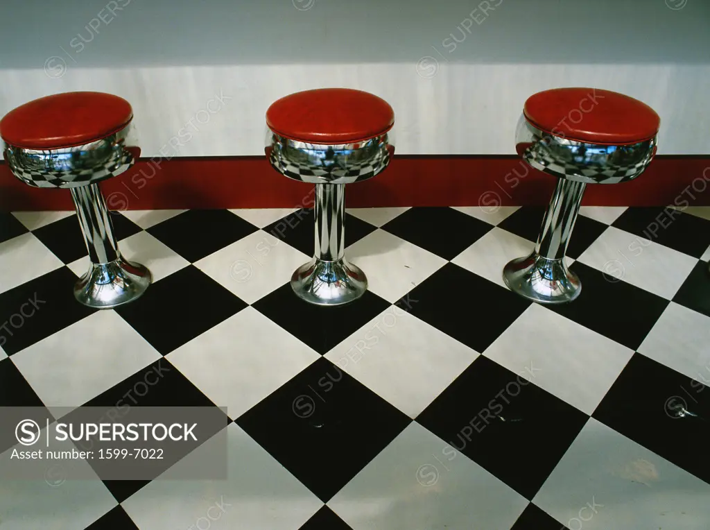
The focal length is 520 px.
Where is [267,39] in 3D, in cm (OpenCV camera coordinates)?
(-34, -88, 204)

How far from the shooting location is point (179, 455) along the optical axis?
139 cm

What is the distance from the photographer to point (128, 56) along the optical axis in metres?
2.06

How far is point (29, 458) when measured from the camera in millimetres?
1375

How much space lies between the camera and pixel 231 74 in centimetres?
212

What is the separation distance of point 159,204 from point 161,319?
792 mm

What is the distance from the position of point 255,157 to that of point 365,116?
36.1 inches

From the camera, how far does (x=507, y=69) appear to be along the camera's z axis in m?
2.12

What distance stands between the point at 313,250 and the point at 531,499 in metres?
1.25

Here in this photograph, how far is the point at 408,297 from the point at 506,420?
0.60m

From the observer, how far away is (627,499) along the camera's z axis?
1.30m

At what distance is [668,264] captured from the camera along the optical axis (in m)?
2.11

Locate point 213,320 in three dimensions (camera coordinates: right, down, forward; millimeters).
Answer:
(-495, 193, 1817)

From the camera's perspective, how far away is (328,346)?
1.71m

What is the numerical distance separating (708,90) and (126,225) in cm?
255

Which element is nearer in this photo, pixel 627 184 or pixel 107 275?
pixel 107 275

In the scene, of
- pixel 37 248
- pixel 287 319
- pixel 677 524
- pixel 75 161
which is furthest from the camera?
pixel 37 248

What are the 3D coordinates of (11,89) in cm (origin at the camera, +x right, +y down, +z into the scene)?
(-140, -71, 211)

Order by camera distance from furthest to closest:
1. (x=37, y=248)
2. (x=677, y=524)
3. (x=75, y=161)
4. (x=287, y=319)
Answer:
(x=37, y=248) > (x=287, y=319) > (x=75, y=161) > (x=677, y=524)

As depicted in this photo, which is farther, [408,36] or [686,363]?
[408,36]

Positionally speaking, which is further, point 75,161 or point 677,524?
point 75,161

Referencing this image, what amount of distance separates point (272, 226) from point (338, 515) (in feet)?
4.45

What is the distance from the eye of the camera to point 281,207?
96.5 inches
